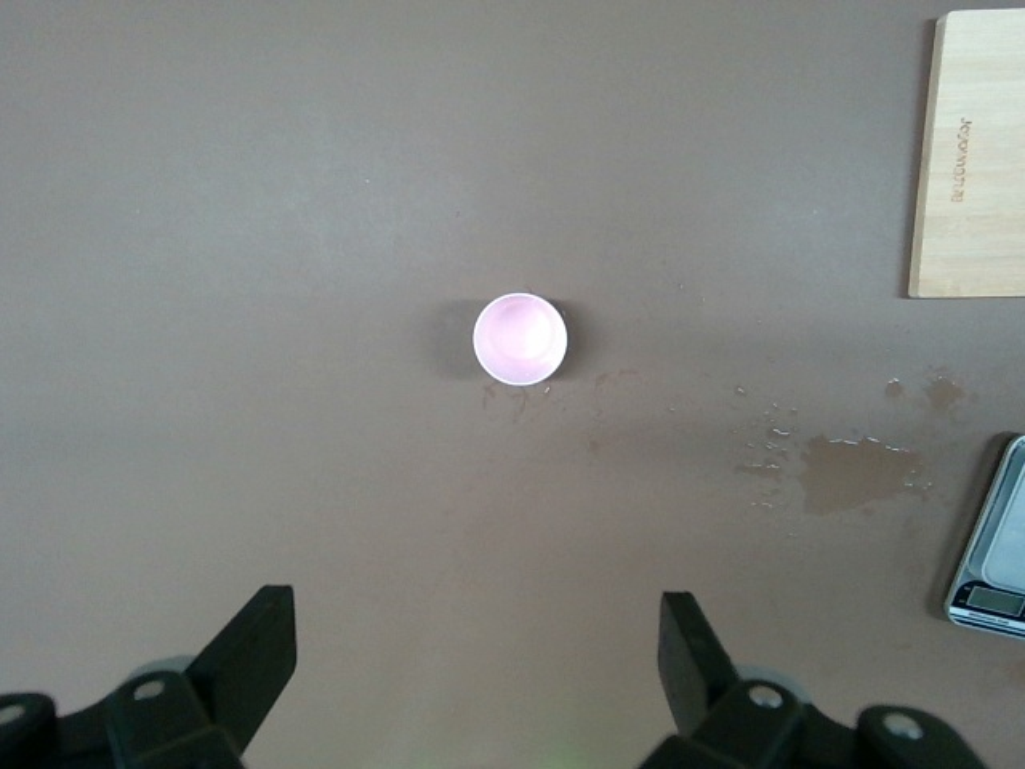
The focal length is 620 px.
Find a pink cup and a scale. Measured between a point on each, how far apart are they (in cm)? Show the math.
Pink cup: pixel (521, 340), depth ≈ 57.5 cm
Scale: pixel (987, 591), depth ≈ 60.7 cm
Offset across the image ≈ 52.1 cm
Depth offset = 60.7 − 57.5 = 3.2 cm
Total distance = √(offset across the image² + depth offset²) = √(52.1² + 3.2²) = 52.2 cm
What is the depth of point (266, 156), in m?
0.57
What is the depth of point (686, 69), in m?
0.55
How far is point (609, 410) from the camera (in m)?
0.61
